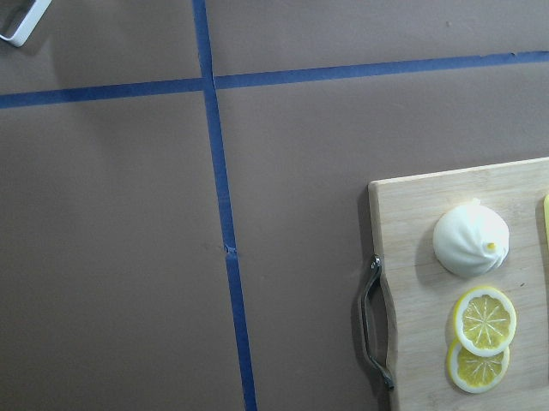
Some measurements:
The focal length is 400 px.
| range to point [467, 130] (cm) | 34.7 |
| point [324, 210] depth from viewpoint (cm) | 33.3 |
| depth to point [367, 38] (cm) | 32.9 |
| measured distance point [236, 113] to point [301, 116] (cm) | 5.3 |
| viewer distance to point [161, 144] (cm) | 31.0 |
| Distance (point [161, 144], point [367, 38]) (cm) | 18.8 |
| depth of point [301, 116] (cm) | 32.5 |
